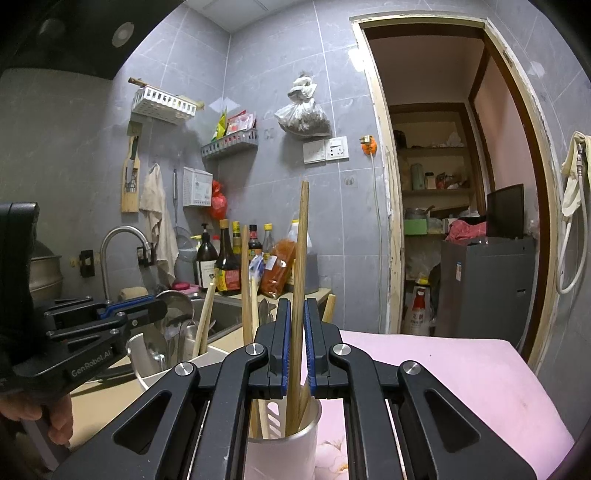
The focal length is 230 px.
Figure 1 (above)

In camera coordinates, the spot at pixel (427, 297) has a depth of 148.9cm.
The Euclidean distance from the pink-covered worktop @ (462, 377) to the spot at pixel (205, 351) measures 34.1cm.
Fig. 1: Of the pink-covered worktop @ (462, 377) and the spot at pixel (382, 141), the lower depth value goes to the pink-covered worktop @ (462, 377).
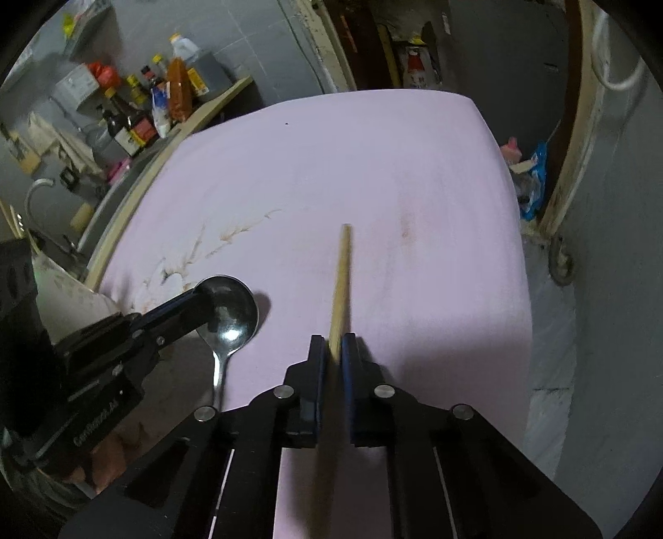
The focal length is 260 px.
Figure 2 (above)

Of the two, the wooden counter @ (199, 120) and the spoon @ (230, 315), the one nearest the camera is the spoon.
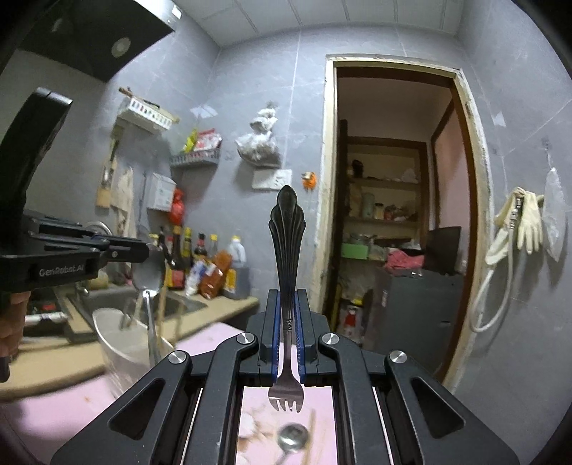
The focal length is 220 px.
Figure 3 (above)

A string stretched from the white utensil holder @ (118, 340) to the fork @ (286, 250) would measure 29.5cm.
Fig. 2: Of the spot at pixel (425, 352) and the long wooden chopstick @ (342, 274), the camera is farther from the long wooden chopstick @ (342, 274).
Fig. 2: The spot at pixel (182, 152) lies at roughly 34.0cm from the camera.
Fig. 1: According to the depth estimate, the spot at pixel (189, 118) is 74.1cm from the camera.
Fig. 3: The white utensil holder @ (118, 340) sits 22.3cm from the camera.
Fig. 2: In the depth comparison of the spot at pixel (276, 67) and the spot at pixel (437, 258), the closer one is the spot at pixel (437, 258).
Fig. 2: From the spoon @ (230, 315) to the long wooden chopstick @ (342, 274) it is 6.8cm.
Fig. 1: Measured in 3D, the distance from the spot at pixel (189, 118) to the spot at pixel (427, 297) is 185.9cm.
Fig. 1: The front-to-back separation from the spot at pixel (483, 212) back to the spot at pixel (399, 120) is 37.9cm.
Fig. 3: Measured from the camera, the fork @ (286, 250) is 11.9cm away.
